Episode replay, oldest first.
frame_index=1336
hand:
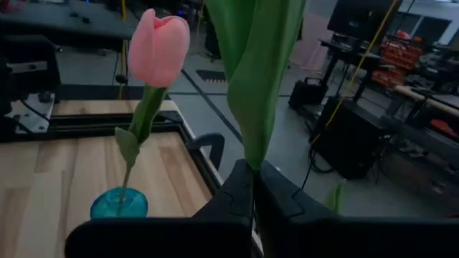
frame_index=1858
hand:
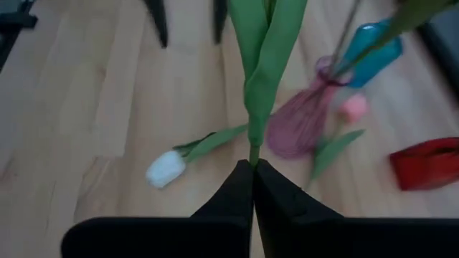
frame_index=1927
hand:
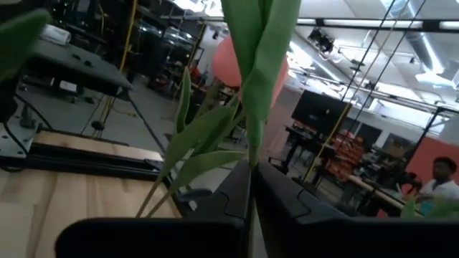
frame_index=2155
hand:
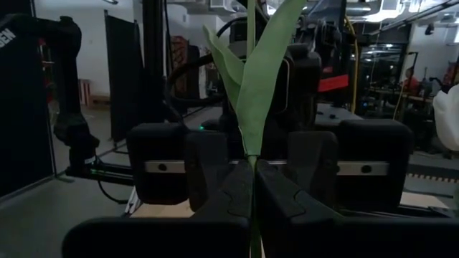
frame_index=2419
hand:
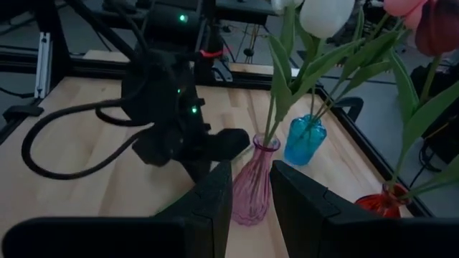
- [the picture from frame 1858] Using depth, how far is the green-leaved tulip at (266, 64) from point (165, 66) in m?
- Around 0.31 meters, point to point.
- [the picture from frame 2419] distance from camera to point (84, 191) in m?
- 0.35 meters or so.
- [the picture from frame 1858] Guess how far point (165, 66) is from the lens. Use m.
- About 0.36 meters from the camera.
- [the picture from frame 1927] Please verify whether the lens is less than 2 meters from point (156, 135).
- No.
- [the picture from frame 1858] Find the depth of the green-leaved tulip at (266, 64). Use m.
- 0.09 meters.
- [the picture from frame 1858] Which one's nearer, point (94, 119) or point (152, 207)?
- Point (152, 207) is nearer the lens.
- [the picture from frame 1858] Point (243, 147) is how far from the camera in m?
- Looks like 0.31 meters.
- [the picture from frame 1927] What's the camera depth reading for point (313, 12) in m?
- 3.49 meters from the camera.
